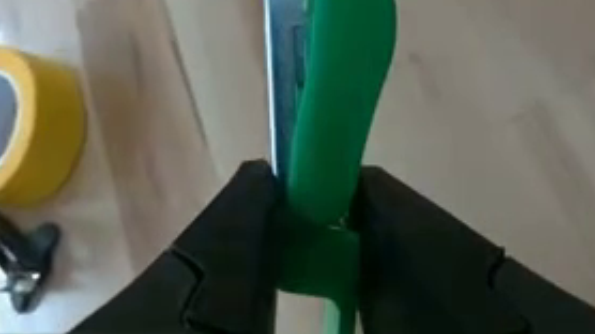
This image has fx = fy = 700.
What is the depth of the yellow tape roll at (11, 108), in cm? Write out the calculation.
Physical size ≈ 5.7 cm
Opposite edges: (4, 201), (15, 50)
Size in the image = √((15 - 4)² + (201 - 50)²) = 151 px
Depth = focal length × physical size / size in the image = 700 × 5.7 / 151 = 26.4 cm
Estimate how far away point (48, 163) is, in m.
0.26
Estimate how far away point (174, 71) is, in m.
0.25
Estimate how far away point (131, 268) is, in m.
0.24
